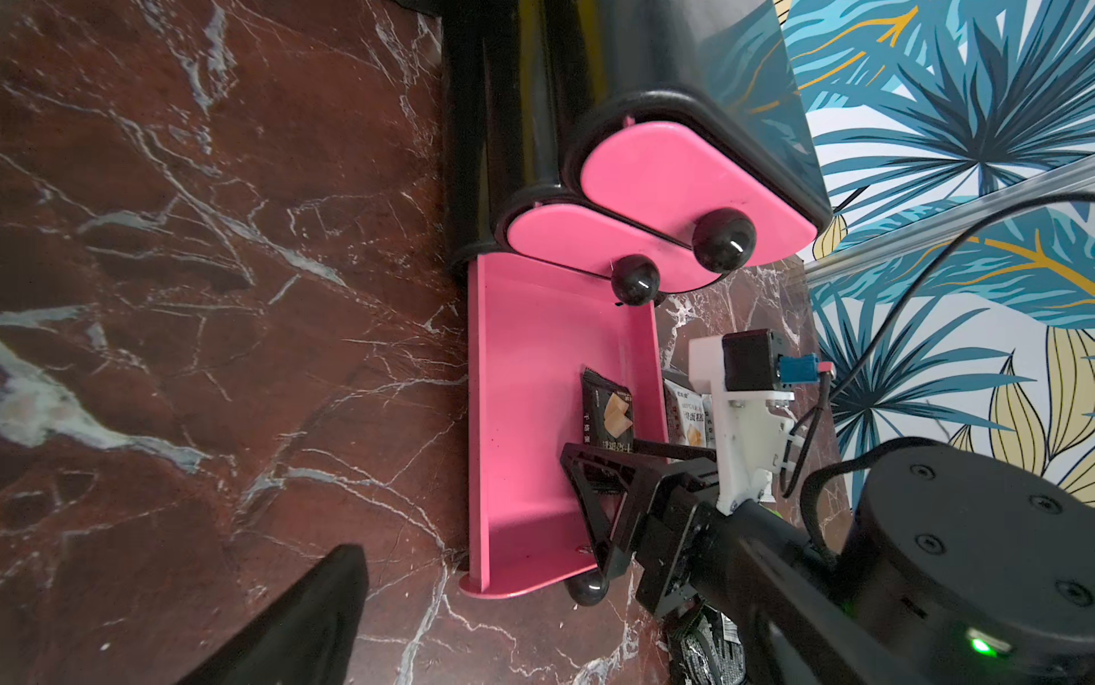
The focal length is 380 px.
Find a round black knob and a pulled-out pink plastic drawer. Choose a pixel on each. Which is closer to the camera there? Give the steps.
Round black knob: at (724, 236), depth ≈ 19.2 cm
Pulled-out pink plastic drawer: at (549, 324), depth ≈ 29.9 cm
Compare the depths: 19.2 < 29.9
Closer: round black knob
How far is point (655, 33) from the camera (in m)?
0.144
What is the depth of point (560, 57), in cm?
16.8
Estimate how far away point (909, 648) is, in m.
0.119
